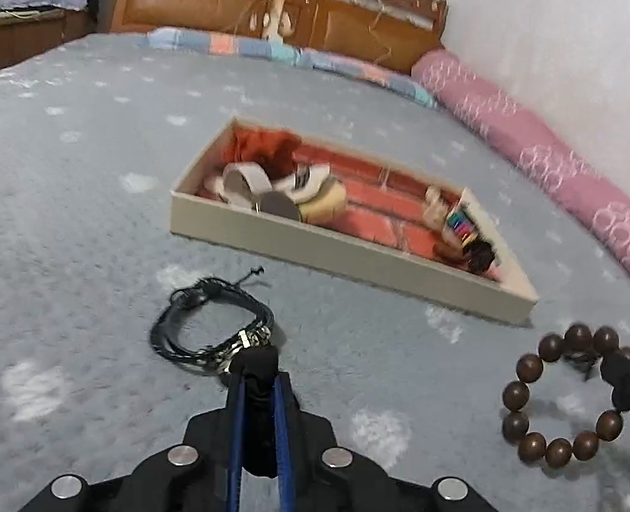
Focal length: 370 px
What's the distance from my viewpoint to point column 422, row 498 (centimeters)? Round it. Number only. 6
What's the distance from my viewpoint to the cream tray at column 320, row 247 (centimeters)? Round it. Number only. 28
What's the distance from my viewpoint to the wooden headboard at column 283, row 23 (centimeters)? Round it. Number only. 163
